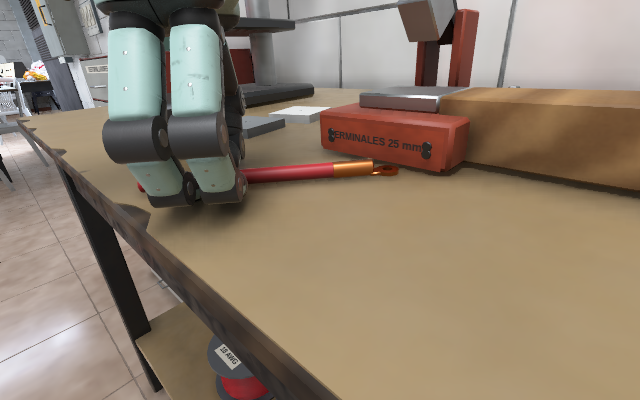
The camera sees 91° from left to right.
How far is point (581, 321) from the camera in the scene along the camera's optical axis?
0.109 m

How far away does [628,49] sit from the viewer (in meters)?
0.487

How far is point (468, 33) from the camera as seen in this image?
29.4cm

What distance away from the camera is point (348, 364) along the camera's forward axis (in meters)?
0.099

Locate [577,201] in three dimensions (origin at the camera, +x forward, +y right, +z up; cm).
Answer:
(18.9, 15.5, -0.1)

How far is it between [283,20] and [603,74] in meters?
0.579

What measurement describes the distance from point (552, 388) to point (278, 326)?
3.34 inches

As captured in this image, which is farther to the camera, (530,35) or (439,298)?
(530,35)

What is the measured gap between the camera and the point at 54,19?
7.350ft

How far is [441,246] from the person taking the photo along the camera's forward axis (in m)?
0.154

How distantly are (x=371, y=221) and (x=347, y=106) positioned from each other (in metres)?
0.172

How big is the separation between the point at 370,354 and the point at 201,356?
82.7 centimetres

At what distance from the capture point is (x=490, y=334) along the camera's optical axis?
10.6 cm

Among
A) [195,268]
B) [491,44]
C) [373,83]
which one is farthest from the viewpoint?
[373,83]

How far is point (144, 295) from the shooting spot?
52.65 inches

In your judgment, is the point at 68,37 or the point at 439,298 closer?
the point at 439,298

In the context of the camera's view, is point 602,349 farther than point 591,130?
No

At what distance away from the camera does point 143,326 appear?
2.793 ft

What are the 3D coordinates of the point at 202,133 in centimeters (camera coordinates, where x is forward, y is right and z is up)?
(14.9, -5.6, 3.2)

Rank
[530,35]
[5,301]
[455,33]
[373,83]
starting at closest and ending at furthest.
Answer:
[455,33], [530,35], [373,83], [5,301]

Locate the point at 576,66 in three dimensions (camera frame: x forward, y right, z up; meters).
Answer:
(0.535, 0.437, 0.228)

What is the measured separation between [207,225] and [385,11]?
74.1 cm

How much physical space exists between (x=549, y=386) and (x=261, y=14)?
2.511ft
